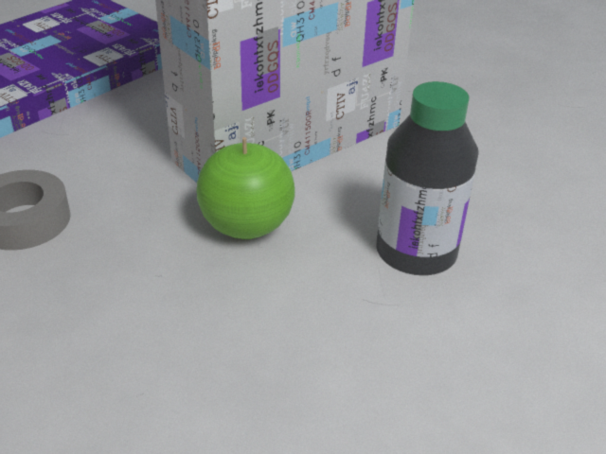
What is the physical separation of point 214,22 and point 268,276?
0.489 feet

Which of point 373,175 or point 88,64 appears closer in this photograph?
point 373,175

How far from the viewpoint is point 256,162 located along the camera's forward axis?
0.446 m

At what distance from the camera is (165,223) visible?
0.485 meters

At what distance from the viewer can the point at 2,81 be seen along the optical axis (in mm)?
578

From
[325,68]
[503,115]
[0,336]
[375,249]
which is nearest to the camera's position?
[0,336]

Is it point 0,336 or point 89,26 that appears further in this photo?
point 89,26

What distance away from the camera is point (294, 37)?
469 mm

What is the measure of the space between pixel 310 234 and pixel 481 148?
0.165 m

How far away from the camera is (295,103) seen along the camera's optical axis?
50.1cm

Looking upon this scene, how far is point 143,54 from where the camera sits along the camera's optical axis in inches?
24.65

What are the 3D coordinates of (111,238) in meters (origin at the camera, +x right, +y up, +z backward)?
(-0.119, -0.007, -0.472)

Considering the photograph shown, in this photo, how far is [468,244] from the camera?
477 mm

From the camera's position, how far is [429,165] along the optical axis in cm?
40.6

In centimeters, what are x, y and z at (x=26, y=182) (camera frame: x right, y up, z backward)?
(-17.7, 2.9, -48.5)

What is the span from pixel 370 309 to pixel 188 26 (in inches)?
7.69

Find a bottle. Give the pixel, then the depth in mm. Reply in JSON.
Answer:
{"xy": [427, 183], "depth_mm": 411}

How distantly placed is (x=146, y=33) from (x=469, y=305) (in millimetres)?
378
